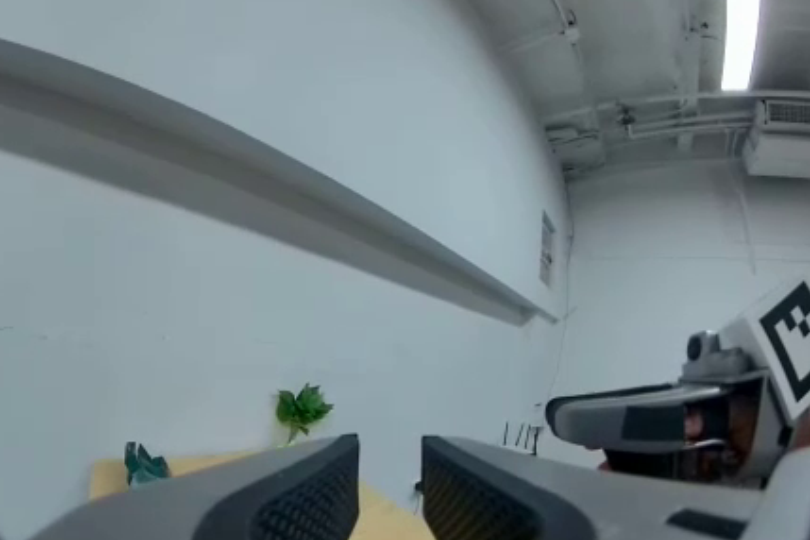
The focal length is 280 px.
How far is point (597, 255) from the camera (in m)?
2.581
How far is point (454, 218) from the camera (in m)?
1.124
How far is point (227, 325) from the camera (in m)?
0.671
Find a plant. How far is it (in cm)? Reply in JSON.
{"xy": [297, 412], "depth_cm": 78.4}
